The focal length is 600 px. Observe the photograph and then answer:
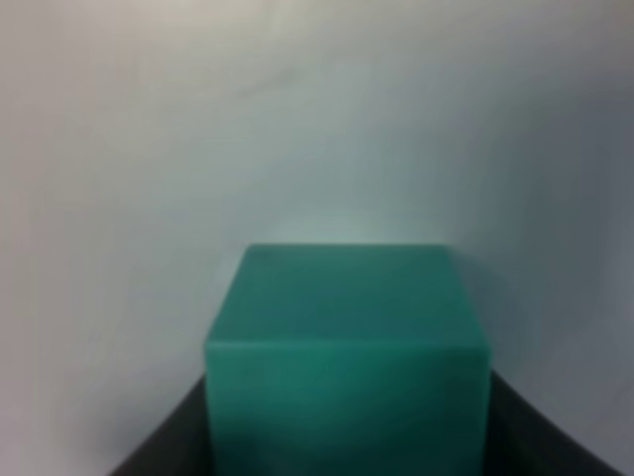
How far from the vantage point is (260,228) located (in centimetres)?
12.2

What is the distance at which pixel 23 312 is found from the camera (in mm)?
129

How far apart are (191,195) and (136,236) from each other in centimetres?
1.5

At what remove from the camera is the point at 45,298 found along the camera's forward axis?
12.8cm

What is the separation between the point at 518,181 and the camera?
0.383 feet

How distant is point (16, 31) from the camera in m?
0.110

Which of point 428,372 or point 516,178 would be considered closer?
point 428,372

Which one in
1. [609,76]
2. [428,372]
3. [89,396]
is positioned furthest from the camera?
[89,396]

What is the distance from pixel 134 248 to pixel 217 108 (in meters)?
0.034

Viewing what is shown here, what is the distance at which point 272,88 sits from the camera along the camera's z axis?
11.2 cm

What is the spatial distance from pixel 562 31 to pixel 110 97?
3.24 inches

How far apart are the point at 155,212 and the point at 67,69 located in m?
0.030

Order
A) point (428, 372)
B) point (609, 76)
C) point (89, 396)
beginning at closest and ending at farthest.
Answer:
1. point (428, 372)
2. point (609, 76)
3. point (89, 396)

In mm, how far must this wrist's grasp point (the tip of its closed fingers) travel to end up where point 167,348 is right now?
37

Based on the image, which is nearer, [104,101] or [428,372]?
[428,372]

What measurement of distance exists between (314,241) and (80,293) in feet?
0.165

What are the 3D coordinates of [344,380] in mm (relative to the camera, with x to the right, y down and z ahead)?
(4, 20, 87)

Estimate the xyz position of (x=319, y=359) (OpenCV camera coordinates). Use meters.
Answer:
(0.000, 0.017, 0.087)

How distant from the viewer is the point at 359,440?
9.1 cm

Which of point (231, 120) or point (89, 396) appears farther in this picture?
point (89, 396)

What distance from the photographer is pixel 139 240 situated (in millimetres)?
123

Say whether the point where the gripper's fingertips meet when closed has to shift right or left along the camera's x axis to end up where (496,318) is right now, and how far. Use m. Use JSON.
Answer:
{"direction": "right", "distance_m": 0.035}

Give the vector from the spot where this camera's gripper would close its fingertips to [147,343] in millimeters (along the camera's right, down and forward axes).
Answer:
(-40, -7, 11)

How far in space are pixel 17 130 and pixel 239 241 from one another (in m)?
0.047

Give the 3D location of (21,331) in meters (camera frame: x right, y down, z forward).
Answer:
(-0.064, 0.020, 0.130)

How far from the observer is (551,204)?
118 millimetres
